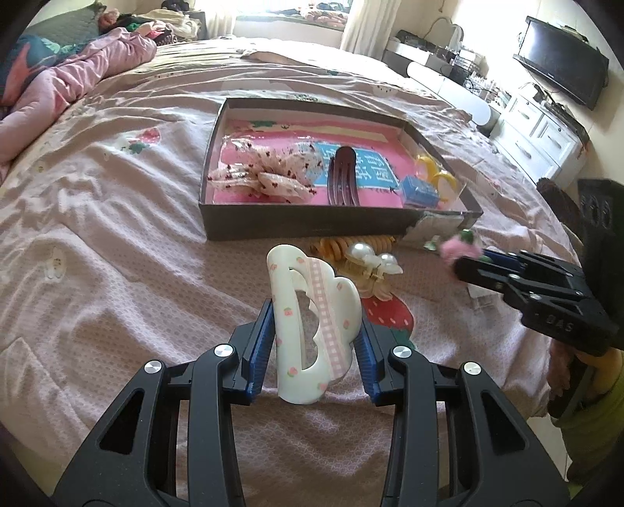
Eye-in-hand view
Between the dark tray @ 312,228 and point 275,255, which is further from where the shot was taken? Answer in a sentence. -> In this photo, of point 275,255 and the dark tray @ 312,228, the more distant one is the dark tray @ 312,228.
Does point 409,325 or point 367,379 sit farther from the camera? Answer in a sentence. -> Of the pair point 409,325 and point 367,379, the one farther out is point 409,325.
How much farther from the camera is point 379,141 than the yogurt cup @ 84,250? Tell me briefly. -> There isn't a yogurt cup in this view.
